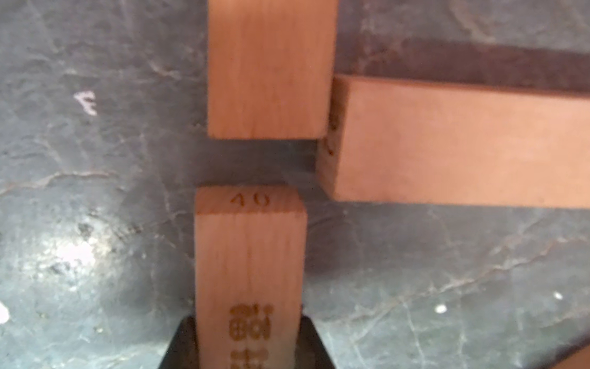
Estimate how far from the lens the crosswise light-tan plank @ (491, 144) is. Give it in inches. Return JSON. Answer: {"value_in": 3.4}
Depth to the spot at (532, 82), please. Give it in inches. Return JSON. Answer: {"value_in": 4.0}
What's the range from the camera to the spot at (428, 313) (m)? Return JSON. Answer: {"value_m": 0.121}
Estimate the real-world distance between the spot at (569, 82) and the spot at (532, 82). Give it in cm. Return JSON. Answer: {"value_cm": 1.1}
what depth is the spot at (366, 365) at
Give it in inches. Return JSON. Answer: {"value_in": 4.8}
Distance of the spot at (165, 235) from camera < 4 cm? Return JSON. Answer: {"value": false}
